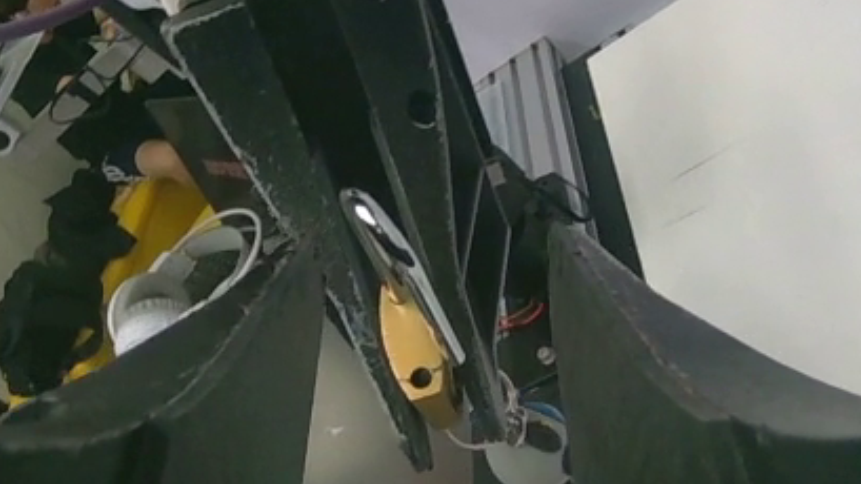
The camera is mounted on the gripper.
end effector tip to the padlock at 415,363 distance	0.051 m.
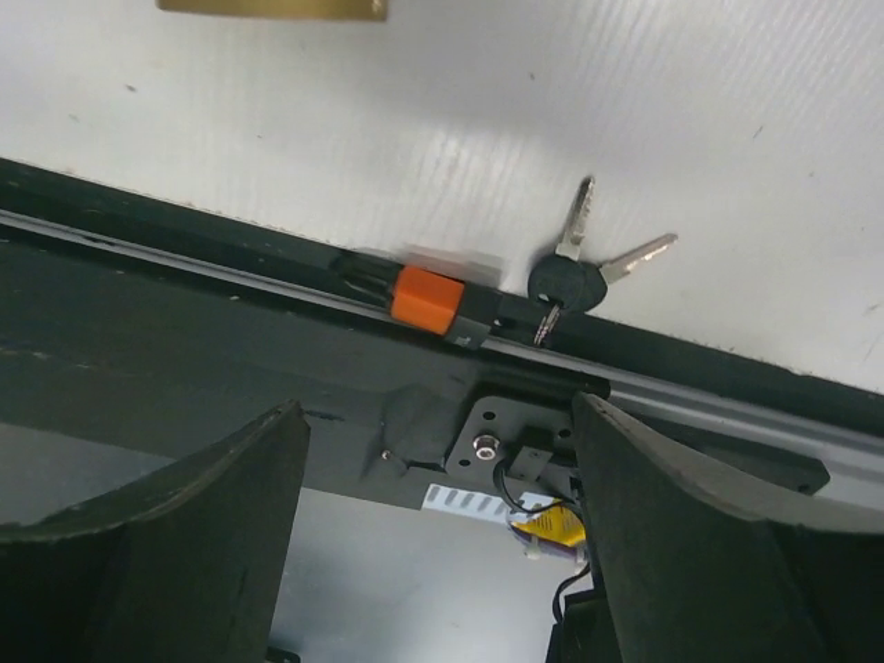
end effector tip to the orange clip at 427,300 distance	0.073 m.
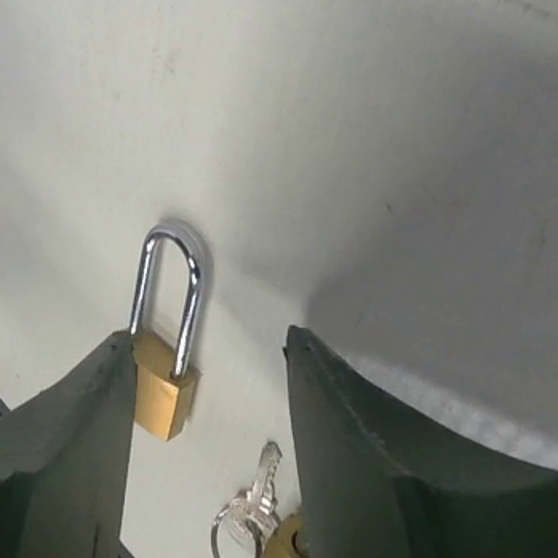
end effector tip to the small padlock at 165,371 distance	0.047 m.
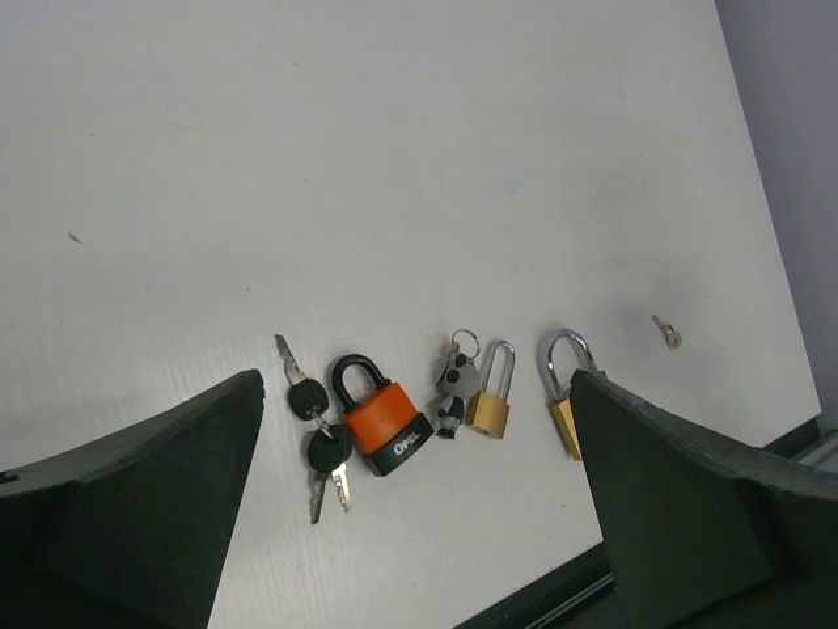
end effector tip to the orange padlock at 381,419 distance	0.162 m.
